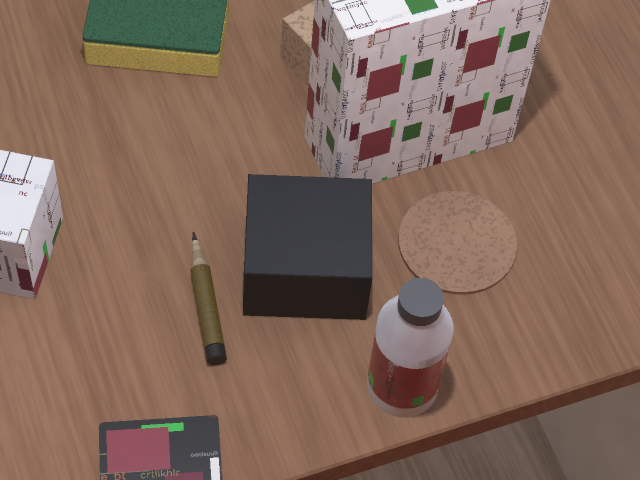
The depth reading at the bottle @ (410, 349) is 3.4 feet.
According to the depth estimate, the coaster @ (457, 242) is 4.0 feet from the camera.
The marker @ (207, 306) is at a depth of 3.8 feet.
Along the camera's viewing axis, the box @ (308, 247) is 3.7 feet out.
